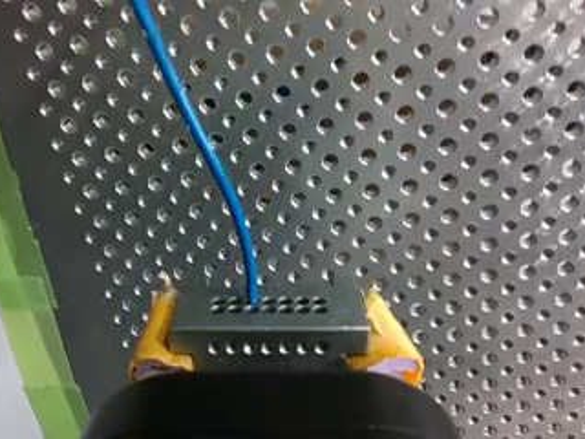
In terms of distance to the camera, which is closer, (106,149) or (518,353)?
(106,149)

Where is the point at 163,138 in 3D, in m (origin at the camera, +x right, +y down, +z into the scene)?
(-0.071, -0.045, 0.301)

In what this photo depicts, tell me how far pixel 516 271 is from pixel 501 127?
8.6 cm

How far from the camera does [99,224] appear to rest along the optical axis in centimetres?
32.9

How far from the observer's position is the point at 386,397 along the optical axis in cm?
8.4

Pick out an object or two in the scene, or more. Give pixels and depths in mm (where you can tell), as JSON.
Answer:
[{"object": "black connector", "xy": [271, 321], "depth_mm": 122}, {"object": "cable", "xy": [205, 138]}]

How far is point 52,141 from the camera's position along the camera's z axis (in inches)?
12.08

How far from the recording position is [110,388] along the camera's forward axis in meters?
0.385

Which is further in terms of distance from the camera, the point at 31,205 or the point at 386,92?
the point at 31,205

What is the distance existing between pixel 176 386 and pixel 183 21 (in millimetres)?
229

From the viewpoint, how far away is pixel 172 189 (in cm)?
31.4

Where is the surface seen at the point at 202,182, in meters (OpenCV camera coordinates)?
(-0.051, -0.021, 0.310)

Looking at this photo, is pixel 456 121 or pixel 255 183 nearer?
pixel 456 121

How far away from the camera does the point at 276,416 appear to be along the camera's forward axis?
0.080 meters

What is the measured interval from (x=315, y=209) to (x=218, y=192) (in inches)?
2.20

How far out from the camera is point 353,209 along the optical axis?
31.5 centimetres

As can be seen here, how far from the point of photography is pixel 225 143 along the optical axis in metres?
0.300

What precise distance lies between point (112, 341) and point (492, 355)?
0.247 m
